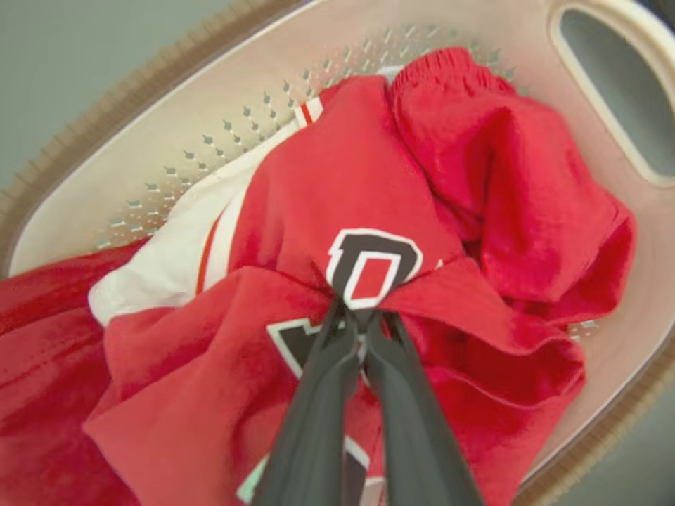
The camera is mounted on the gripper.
Between the spot at column 526, row 60 and the spot at column 588, row 112, what's the distance, in mm?
40mm
How far would I have to move to get from the spot at column 420, row 31 to the spot at column 72, row 101 in a straight line, in mm?
279mm
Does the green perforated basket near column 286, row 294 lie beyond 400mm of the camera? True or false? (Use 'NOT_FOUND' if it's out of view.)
NOT_FOUND
